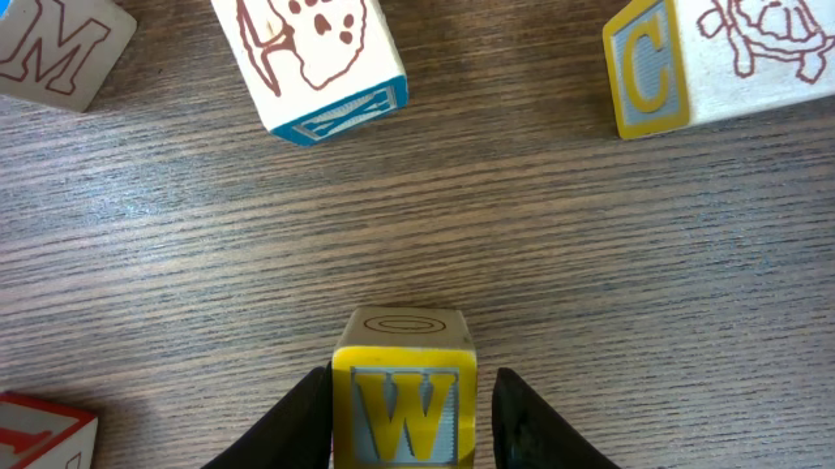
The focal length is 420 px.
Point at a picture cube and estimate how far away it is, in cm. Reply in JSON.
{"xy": [313, 59], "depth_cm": 8.4}
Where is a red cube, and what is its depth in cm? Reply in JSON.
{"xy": [38, 437], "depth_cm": 10.8}
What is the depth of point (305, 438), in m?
0.072
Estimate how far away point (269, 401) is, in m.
0.122
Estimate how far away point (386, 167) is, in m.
0.115
